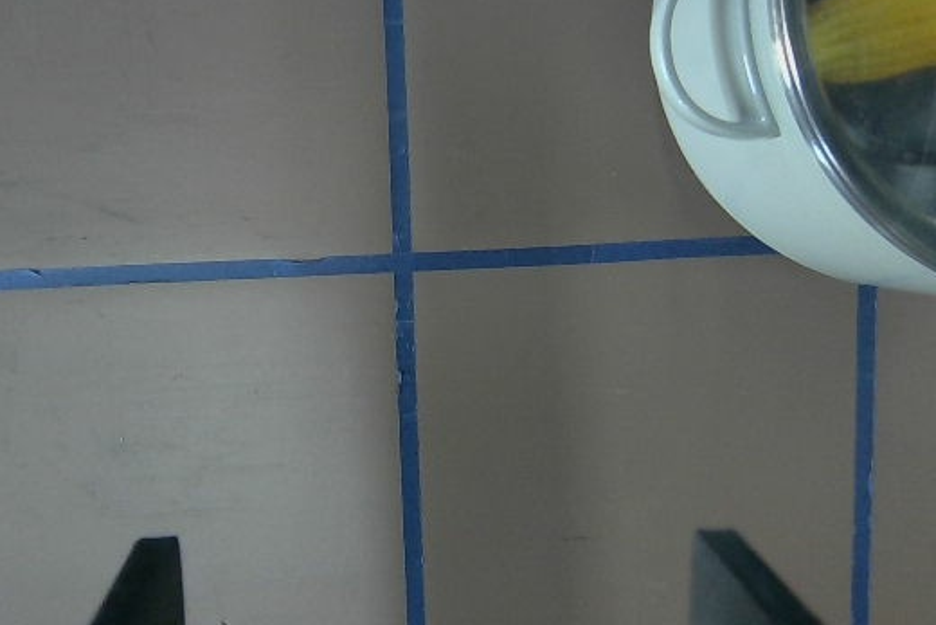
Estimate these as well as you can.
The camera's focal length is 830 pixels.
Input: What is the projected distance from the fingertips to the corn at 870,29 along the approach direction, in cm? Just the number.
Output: 19.0
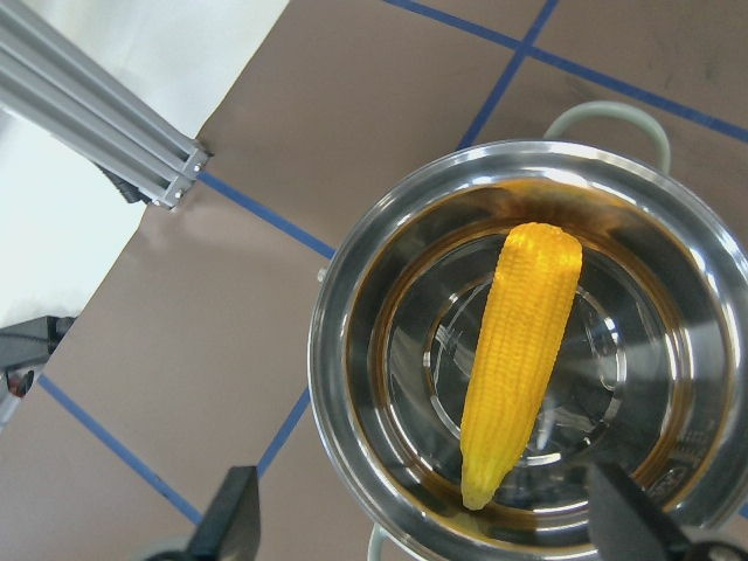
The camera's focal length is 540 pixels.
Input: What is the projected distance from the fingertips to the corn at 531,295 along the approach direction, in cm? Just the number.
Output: 17.0
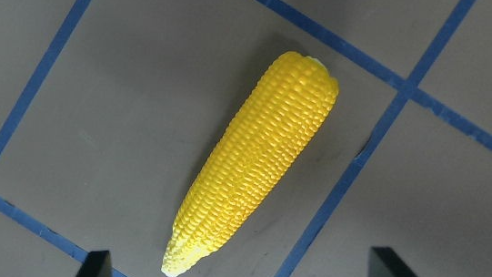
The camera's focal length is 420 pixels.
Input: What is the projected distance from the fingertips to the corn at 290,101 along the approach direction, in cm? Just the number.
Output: 11.3
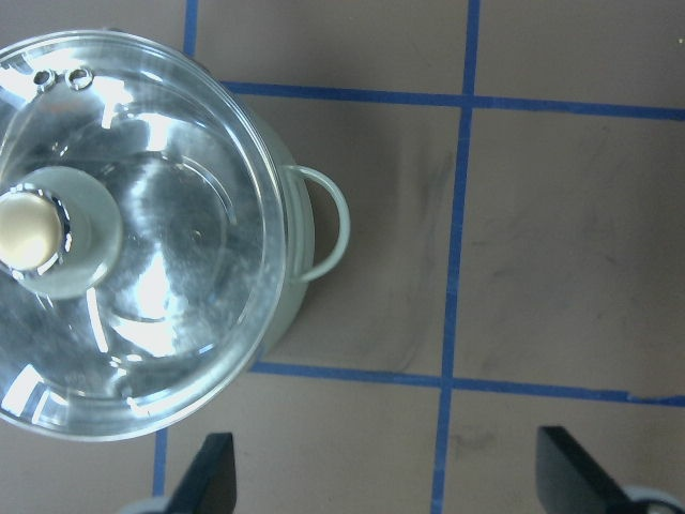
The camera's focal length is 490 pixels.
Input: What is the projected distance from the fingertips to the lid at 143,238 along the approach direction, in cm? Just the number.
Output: 18.1
